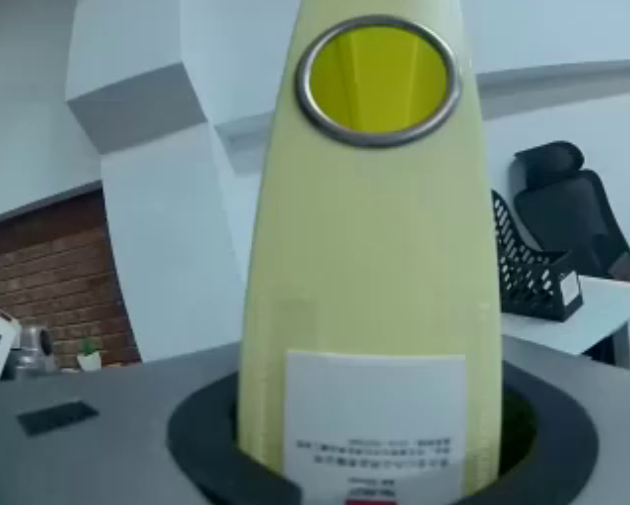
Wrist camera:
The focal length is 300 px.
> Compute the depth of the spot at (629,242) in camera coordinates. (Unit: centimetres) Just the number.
103.8
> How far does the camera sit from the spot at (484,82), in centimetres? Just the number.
94.4
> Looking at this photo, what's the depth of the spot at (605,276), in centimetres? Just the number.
85.3
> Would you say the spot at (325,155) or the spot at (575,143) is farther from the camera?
spot at (575,143)
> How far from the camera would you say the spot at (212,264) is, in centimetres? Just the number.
92.0
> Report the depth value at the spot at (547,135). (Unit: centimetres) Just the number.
101.2
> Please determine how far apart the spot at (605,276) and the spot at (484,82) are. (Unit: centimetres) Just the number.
95.0
